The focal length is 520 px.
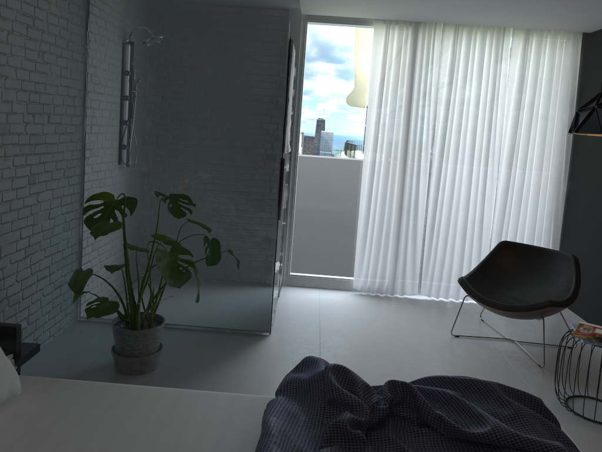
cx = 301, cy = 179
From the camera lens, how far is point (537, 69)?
14.9 ft

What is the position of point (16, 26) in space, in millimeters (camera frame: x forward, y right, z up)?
(2756, -1509, 813)

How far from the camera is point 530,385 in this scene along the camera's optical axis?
3.24 meters

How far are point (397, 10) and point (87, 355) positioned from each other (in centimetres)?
335

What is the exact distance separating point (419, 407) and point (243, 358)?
6.00 ft

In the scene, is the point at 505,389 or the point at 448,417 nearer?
the point at 448,417

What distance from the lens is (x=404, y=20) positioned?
4491 millimetres

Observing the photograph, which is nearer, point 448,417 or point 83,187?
point 448,417

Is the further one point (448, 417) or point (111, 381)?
point (111, 381)

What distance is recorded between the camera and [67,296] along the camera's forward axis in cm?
357

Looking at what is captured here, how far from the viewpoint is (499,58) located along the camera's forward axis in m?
4.60

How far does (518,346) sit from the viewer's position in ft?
12.6

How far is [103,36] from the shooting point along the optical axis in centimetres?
357

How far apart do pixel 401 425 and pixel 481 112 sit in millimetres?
3517

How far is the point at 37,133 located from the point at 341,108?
2.64 m

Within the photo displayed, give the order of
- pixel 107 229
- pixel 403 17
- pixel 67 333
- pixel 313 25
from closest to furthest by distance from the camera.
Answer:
pixel 107 229 → pixel 67 333 → pixel 403 17 → pixel 313 25

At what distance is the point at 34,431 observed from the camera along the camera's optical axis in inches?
67.5

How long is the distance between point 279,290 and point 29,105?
2566 millimetres

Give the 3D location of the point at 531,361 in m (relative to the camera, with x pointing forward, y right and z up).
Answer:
(3.60, 1.59, -1.26)

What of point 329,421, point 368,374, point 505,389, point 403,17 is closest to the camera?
point 329,421

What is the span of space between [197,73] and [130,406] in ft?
7.50

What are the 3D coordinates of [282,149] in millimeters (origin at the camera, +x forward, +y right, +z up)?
(3603, -128, 211)

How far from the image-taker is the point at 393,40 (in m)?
4.59
